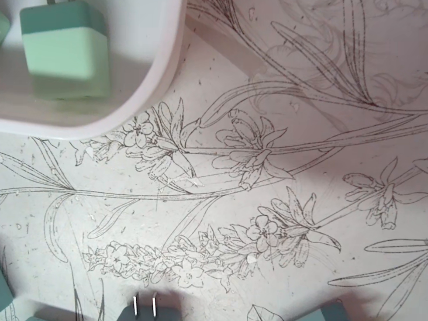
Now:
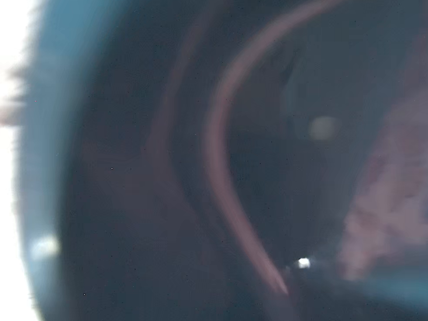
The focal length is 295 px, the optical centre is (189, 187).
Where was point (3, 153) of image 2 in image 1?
out of view
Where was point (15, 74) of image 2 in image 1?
out of view
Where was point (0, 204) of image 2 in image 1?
out of view
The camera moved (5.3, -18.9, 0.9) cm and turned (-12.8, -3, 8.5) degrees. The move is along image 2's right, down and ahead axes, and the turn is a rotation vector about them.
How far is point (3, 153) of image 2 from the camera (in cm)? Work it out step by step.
In image 1: out of view, so can't triangulate
Depth ≈ 10.8 cm
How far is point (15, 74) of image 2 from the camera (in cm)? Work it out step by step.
In image 1: out of view, so can't triangulate
Depth ≈ 9.6 cm
